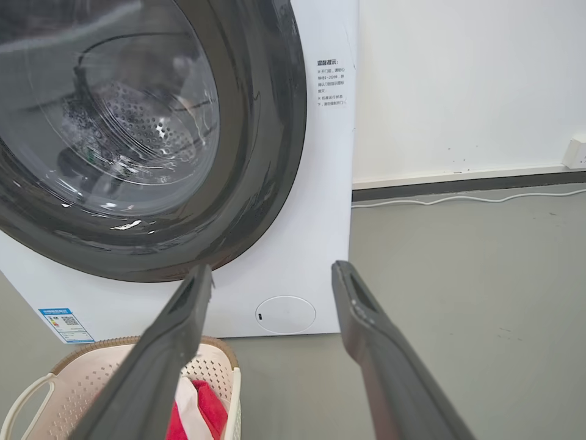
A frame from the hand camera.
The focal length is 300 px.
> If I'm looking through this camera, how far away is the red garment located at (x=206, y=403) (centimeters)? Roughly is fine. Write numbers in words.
forty-five centimetres
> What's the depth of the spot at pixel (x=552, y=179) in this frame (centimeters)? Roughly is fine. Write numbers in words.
one hundred nine centimetres
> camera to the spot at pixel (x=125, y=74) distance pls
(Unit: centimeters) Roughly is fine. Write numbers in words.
thirty-seven centimetres
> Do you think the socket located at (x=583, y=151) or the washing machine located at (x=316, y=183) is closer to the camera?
the washing machine
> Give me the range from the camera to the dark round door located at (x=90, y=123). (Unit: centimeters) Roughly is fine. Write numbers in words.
thirty-nine centimetres
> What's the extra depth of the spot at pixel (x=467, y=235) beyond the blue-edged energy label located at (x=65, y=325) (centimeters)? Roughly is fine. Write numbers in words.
thirty-three centimetres
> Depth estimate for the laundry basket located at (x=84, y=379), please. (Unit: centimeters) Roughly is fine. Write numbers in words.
forty-four centimetres
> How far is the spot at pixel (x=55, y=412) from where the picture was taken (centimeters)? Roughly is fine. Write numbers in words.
thirty-eight centimetres
